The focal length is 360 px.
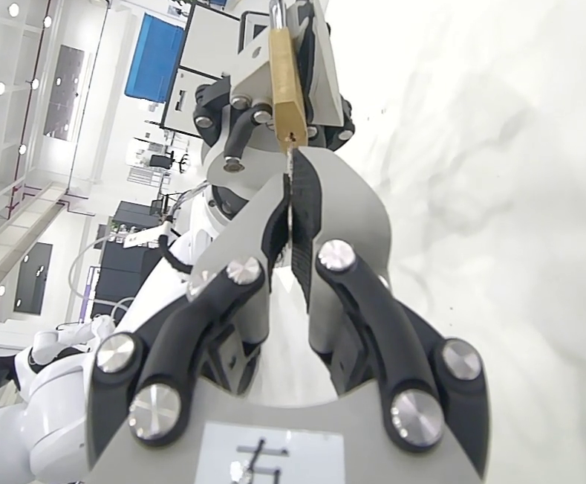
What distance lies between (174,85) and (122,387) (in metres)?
1.768

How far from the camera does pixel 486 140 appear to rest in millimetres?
224

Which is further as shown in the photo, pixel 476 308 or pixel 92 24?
pixel 92 24

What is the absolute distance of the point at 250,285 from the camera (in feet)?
0.280

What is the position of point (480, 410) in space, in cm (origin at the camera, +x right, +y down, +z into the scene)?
(3.3, 2.9, 7.0)

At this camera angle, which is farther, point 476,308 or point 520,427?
point 476,308

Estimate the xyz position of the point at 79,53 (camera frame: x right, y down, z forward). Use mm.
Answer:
(-3181, -2802, 4778)

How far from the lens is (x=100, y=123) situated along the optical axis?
5.158 meters

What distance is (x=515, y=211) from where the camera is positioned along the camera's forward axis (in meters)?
0.206

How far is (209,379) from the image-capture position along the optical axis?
0.080 meters

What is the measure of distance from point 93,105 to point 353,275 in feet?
20.250

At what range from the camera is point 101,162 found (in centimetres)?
529.6

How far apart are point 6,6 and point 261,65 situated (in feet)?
19.356

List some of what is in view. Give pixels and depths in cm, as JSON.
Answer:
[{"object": "keyhole", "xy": [290, 140], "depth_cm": 13.1}, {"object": "lock", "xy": [290, 85], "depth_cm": 11.4}]

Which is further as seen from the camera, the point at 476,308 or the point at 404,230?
the point at 404,230

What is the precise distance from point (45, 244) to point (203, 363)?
240.71 inches

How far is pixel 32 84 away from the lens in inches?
186.03

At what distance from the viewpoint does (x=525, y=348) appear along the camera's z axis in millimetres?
199
